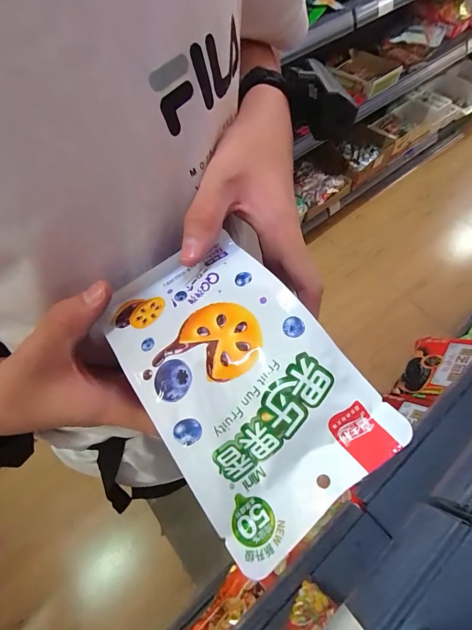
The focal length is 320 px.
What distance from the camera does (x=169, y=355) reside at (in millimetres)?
162

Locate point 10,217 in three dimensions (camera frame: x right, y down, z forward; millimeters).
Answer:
(-102, -44, 149)

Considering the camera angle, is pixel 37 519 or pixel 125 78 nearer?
pixel 125 78

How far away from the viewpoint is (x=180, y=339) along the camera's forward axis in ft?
0.545

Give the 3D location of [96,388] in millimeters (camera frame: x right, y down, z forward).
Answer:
(-81, 43, 186)

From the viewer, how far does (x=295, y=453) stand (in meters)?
0.141

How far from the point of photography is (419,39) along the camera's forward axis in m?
1.557

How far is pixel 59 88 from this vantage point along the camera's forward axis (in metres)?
0.140

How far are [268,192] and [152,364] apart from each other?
0.406 ft

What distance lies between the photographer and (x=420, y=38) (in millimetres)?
1555

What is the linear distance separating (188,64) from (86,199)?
0.086 metres

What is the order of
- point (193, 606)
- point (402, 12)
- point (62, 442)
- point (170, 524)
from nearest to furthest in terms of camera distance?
point (62, 442), point (193, 606), point (170, 524), point (402, 12)

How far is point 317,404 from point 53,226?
15.4cm

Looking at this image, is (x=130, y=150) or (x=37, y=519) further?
(x=37, y=519)

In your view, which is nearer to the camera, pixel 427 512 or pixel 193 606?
pixel 427 512

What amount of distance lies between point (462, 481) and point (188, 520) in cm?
103.3

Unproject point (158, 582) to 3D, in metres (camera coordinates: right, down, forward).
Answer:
(-0.287, 1.000, 1.143)

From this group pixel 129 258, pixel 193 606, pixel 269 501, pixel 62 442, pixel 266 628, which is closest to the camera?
pixel 269 501

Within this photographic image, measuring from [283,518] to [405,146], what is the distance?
6.996ft

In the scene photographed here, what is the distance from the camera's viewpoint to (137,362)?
16.6 cm

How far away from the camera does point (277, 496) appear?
0.134 m

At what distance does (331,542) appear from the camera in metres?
0.579

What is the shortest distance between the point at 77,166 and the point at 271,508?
178 millimetres
